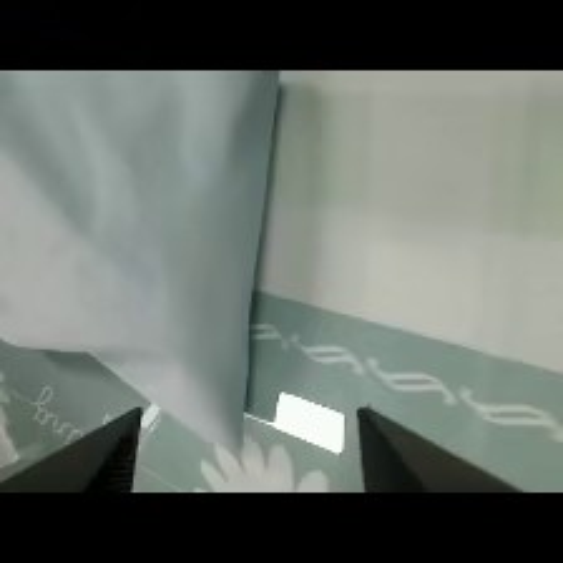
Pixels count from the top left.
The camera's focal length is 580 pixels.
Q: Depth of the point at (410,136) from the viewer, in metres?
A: Approximately 0.186 m
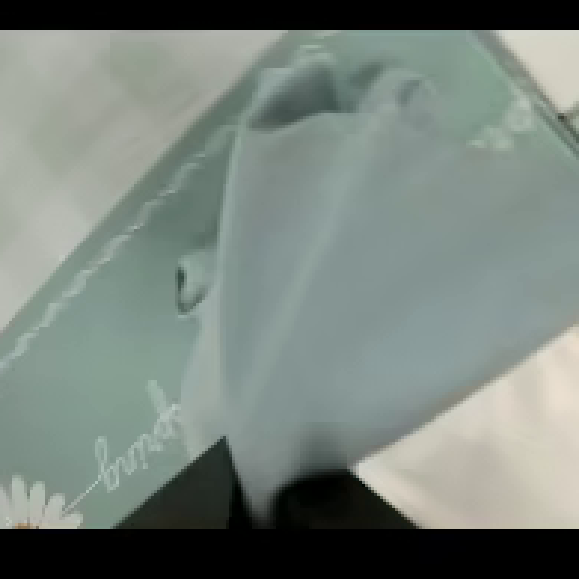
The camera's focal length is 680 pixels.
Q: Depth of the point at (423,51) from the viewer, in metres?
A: Approximately 0.438 m
